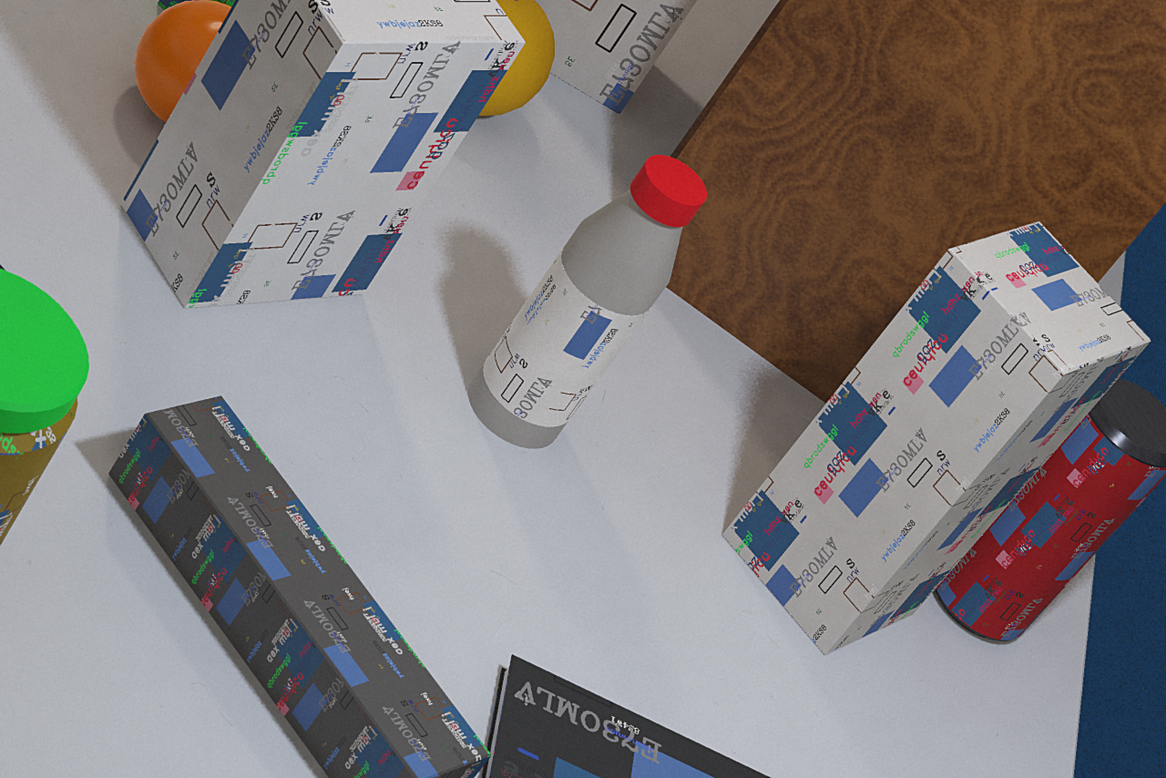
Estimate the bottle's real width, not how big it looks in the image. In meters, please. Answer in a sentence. The width across the bottle works out to 0.05 m.
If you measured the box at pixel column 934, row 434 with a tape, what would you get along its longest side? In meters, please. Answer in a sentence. The physical length of the box at pixel column 934, row 434 comes to roughly 0.20 m.
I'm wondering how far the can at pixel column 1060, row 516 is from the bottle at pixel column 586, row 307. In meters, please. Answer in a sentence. The Euclidean distance from the bottle at pixel column 586, row 307 to the can at pixel column 1060, row 516 measures 0.24 m.
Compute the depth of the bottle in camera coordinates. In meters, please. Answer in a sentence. The bottle sits 1.33 m from the camera.
